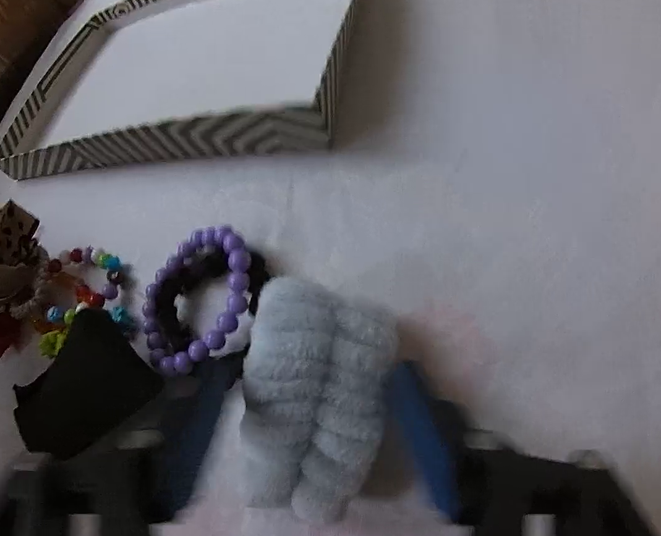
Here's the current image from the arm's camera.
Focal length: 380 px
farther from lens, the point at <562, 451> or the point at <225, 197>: point at <225, 197>
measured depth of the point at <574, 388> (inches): 4.9
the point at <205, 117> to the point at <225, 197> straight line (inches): 1.8
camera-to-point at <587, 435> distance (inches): 4.6
